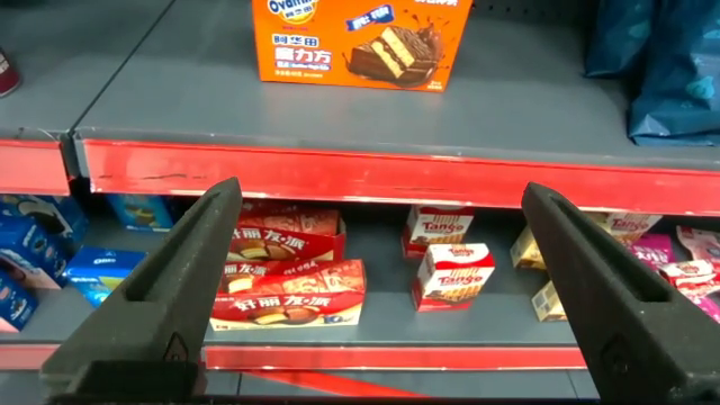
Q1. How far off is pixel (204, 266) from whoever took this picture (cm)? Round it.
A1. Close to 9 cm.

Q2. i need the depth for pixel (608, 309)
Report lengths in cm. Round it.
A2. Estimated at 8 cm.

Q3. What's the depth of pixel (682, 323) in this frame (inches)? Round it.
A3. The camera is 3 in from pixel (682, 323).

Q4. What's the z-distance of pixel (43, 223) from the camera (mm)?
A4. I'd say 627 mm.

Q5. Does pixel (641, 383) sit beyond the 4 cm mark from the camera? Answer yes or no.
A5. yes

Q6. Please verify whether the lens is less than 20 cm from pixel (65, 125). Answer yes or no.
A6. no

